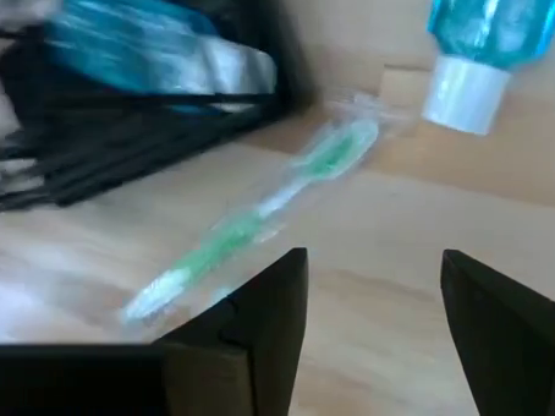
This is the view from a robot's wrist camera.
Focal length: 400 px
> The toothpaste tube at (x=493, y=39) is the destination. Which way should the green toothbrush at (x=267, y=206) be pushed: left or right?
right
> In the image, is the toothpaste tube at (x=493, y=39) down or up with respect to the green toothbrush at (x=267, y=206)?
up
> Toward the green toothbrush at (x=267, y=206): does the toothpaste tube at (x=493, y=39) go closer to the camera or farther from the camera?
farther
